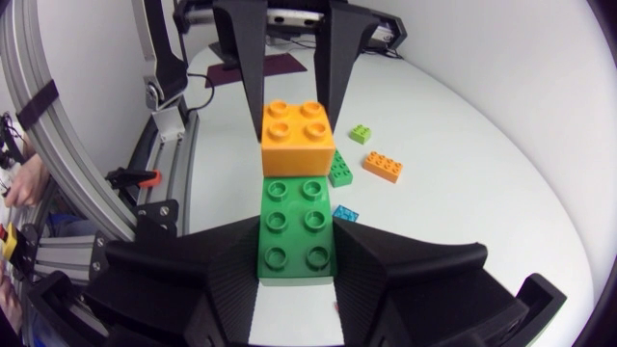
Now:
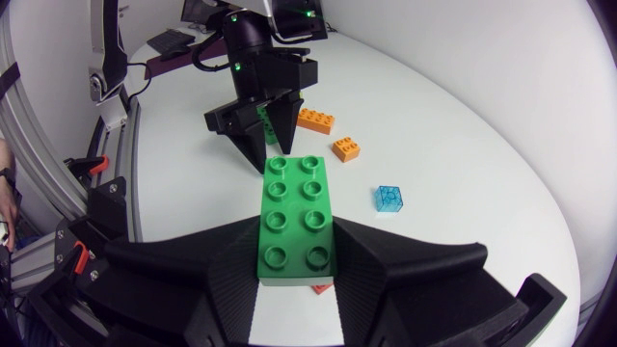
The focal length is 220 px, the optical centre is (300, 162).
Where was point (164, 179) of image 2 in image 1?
[219, 206]
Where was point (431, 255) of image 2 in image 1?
on the gripper
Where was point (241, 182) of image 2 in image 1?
hidden
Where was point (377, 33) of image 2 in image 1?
[444, 65]
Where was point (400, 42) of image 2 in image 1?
[466, 79]
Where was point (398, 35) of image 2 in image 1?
[465, 70]
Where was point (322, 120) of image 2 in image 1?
[390, 166]
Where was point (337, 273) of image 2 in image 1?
on the gripper
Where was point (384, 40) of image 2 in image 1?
[450, 75]
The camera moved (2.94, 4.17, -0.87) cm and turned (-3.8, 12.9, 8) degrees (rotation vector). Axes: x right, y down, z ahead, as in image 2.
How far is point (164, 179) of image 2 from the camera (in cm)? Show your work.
Match in image 1: (219, 206)
Lens distortion: too large to triangulate
Depth ~ 29.2 cm
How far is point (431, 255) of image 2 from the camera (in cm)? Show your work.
Match in image 1: it moves with the camera, so can't triangulate
Depth ~ 4.1 cm
